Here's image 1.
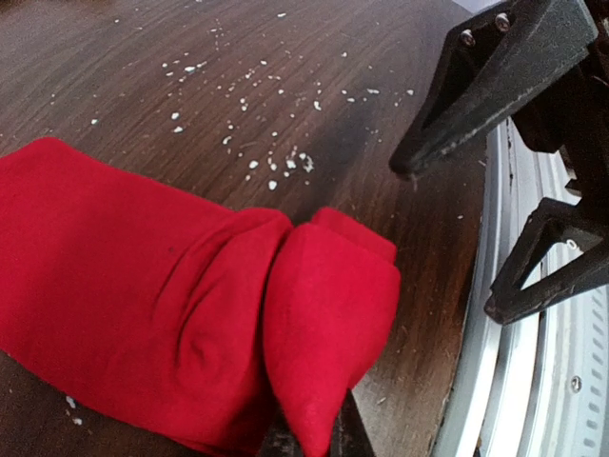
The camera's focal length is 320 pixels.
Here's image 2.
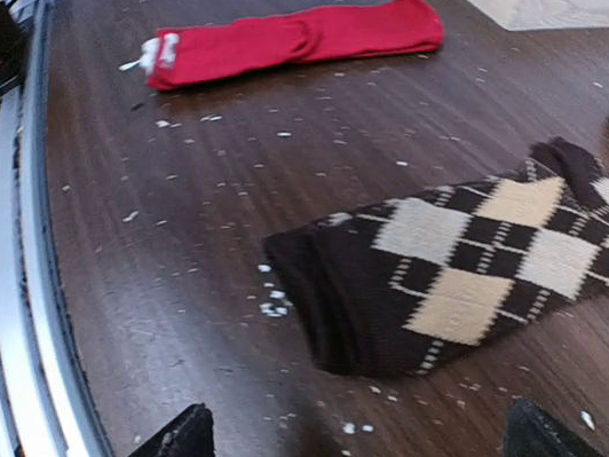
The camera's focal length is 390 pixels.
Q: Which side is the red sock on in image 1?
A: Left.
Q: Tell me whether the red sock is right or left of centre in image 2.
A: Left.
